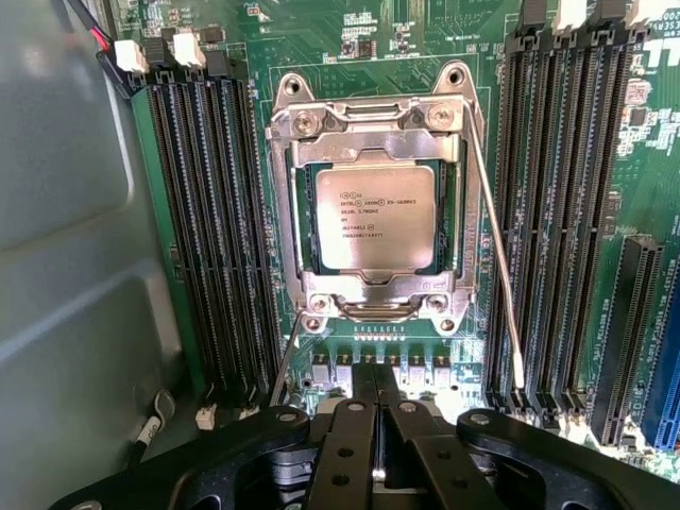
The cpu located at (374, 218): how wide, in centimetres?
Roughly 4.4 centimetres.
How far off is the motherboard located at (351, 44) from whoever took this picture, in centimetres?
Approximately 14.3 centimetres.
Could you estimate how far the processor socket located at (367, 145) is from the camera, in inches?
Approximately 5.8 inches.
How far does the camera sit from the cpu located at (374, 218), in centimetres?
15.5 centimetres.
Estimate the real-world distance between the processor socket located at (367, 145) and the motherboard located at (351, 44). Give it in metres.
About 0.034 metres, straight-line.
